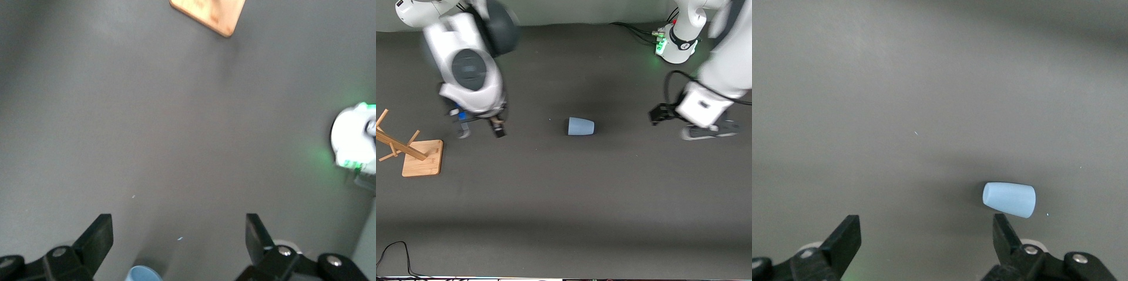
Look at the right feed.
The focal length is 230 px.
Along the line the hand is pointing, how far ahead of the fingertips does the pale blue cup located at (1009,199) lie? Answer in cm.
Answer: 33.5 centimetres.
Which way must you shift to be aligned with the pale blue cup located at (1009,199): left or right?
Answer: Right.
